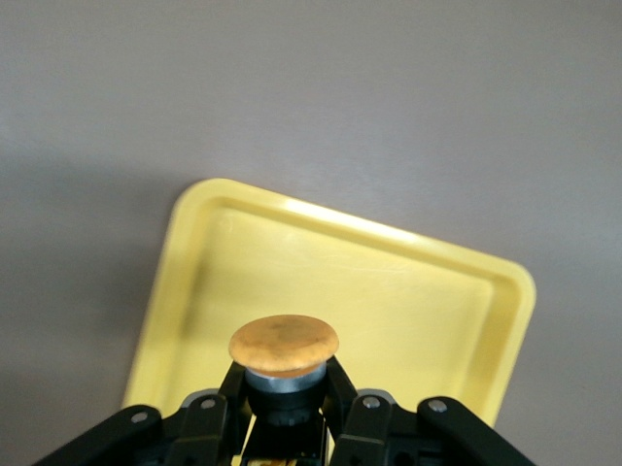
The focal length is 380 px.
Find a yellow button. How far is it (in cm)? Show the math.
Location: (285, 349)
Opposite edges: (228, 346), (338, 346)
Span in the image = 338 - 228 = 110 px
Physical span: about 3.7 cm
Distance = focal length * physical span / span in the image = 380 * 3.7 / 110 = 12.8 cm
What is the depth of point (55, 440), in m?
0.33
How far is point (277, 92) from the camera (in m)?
0.32
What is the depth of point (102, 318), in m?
0.32
